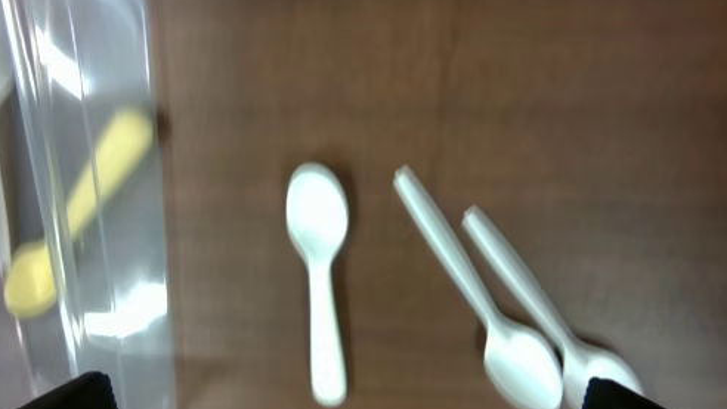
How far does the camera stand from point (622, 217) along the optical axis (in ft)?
0.827

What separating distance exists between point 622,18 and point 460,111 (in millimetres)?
80

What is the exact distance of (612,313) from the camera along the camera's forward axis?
27.2 cm

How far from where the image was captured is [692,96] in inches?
9.01

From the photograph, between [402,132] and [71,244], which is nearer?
[402,132]

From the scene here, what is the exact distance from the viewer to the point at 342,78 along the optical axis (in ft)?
0.787

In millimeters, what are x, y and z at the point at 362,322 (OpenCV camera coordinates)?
(-1, 72, 289)

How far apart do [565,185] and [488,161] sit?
41mm

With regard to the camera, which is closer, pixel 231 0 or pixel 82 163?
pixel 231 0

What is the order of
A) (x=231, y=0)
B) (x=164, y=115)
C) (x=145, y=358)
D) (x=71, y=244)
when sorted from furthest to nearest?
(x=145, y=358) > (x=71, y=244) > (x=164, y=115) > (x=231, y=0)

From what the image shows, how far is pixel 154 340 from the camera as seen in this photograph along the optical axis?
308 millimetres

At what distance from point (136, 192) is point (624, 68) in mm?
261

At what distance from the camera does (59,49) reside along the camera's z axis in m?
0.245

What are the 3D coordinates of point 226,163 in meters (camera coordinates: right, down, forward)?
(-0.075, -0.022, 0.260)

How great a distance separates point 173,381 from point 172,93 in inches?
7.70

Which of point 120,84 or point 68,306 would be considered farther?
point 68,306

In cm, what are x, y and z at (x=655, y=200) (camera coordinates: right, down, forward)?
(14.8, -0.2, 24.7)

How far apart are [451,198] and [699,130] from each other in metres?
0.121

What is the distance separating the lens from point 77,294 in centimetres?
30.0

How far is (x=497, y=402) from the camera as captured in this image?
0.301m

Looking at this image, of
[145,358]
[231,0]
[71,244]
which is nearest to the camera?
[231,0]

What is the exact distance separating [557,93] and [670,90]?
51 mm

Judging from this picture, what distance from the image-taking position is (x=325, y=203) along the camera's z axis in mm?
252
